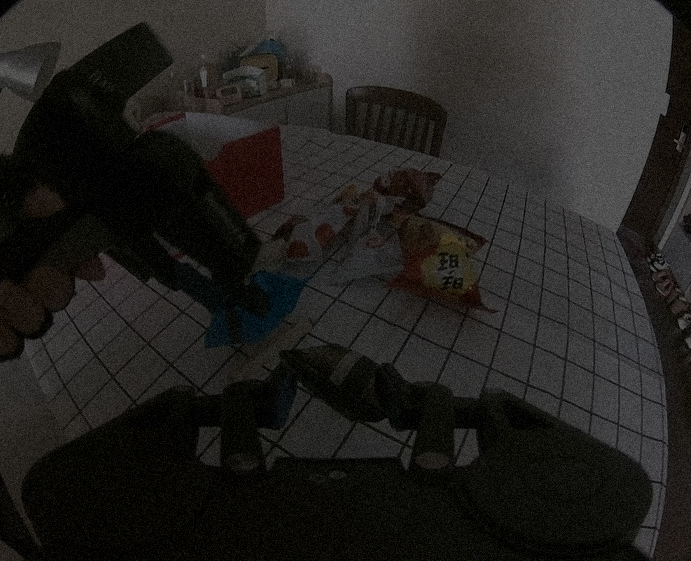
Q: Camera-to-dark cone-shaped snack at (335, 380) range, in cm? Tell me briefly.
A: It's roughly 12.8 centimeters from the lens.
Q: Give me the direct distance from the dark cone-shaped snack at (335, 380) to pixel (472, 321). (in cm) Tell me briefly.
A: 19.5 centimeters or so.
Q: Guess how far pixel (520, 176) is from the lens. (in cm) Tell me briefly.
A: About 99.5 centimeters from the camera.
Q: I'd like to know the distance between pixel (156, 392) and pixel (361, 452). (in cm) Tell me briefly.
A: Straight line: 16.3 centimeters.
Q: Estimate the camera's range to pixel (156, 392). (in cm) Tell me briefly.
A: 21.7 centimeters, roughly.
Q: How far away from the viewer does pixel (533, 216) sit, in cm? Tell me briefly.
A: Roughly 42.5 centimeters.
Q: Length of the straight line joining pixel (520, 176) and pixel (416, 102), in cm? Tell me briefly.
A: 46.5 centimeters or so.
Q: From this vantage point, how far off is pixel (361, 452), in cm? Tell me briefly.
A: Looks like 19.5 centimeters.
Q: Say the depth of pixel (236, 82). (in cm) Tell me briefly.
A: Roughly 82.9 centimeters from the viewpoint.
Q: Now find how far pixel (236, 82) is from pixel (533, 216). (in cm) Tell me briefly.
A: It's about 93.4 centimeters.
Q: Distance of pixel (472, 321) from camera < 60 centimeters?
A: yes
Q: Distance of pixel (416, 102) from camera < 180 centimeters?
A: yes
